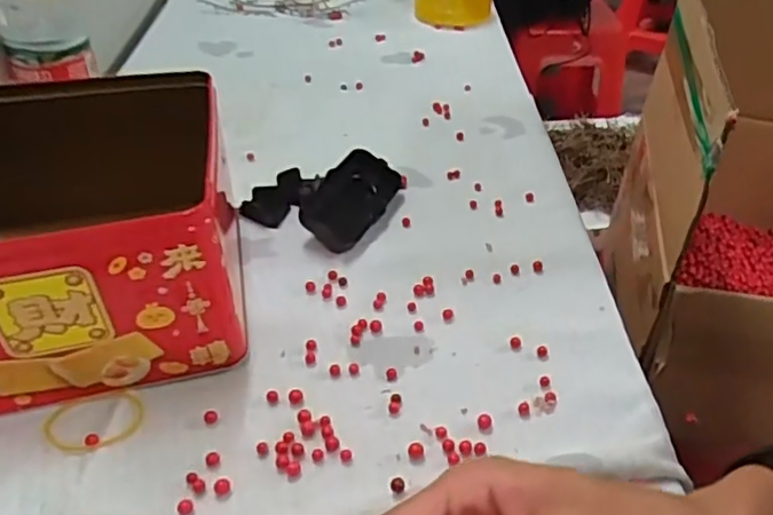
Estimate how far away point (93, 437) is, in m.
0.387
